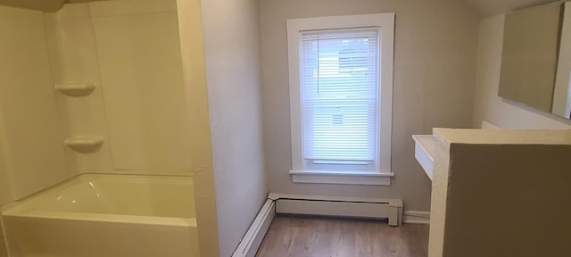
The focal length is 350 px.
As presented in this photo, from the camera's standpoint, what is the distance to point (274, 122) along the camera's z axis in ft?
10.2

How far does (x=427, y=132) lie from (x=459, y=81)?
1.53 ft

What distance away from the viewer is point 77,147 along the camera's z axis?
289 centimetres

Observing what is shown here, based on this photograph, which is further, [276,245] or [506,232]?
[276,245]

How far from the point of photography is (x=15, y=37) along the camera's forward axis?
93.8 inches

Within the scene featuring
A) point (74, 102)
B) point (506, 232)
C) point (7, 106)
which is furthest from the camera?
point (74, 102)

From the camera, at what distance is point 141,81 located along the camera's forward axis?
9.04 ft

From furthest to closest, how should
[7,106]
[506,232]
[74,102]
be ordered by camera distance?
[74,102] → [7,106] → [506,232]

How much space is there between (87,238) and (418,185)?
255 cm

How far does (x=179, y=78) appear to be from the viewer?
270 cm

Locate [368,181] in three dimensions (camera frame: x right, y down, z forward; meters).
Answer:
(0.73, 0.47, 3.04)

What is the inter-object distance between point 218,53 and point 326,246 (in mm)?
1667

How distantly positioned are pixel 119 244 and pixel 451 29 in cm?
281

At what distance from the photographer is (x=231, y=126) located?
7.37 feet

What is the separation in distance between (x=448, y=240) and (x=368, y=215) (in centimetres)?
206

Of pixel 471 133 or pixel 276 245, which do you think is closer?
pixel 471 133

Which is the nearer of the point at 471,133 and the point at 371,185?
the point at 471,133

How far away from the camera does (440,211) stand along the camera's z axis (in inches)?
42.0

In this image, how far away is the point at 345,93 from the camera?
2.94 meters

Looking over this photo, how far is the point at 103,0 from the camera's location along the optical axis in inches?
106

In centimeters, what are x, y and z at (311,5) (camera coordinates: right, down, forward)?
(22, -101, 284)

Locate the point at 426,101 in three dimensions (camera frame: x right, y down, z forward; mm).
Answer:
(1148, -221, 2803)

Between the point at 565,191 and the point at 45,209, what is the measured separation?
3.00m
